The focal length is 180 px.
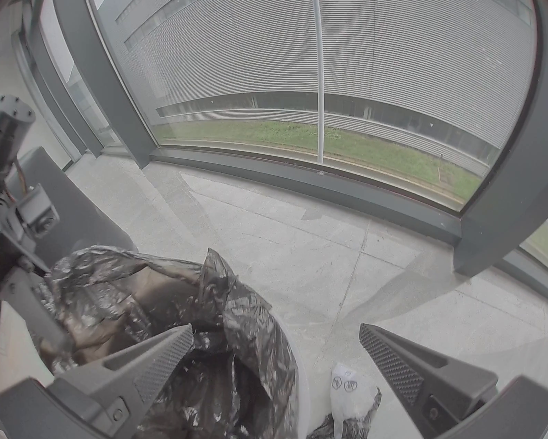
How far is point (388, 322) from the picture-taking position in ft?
1.004

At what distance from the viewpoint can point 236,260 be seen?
455 mm

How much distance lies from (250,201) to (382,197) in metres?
0.401

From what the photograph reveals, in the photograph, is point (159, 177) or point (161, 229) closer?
point (161, 229)

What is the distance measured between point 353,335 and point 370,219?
30.7 centimetres

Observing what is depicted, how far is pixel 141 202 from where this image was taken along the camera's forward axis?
26.09 inches

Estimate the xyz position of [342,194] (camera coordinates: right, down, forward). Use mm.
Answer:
(192, -74, 483)

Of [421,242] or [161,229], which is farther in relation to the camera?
[161,229]

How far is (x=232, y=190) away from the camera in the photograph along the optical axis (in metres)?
0.615

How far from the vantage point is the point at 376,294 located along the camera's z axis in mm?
356

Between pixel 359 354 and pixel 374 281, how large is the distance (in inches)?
6.72

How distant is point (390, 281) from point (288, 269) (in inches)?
10.05

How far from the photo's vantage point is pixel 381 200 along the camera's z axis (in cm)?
44.8

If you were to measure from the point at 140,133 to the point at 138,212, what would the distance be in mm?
457

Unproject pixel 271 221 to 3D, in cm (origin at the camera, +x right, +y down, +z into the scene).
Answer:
(-0.8, 0.6, 51.6)

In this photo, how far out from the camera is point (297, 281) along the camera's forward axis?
0.402 m

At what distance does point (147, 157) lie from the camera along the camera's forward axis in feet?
2.737

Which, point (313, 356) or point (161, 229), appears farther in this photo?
point (161, 229)

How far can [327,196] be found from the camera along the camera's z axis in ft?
1.698

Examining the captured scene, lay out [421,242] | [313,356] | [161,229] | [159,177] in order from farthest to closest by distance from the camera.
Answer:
1. [159,177]
2. [161,229]
3. [421,242]
4. [313,356]

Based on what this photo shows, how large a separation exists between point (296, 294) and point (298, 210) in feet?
0.796

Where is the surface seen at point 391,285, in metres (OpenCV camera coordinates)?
(0.284, 0.154, 0.360)

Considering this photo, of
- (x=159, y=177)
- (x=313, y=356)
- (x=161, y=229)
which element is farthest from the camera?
(x=159, y=177)
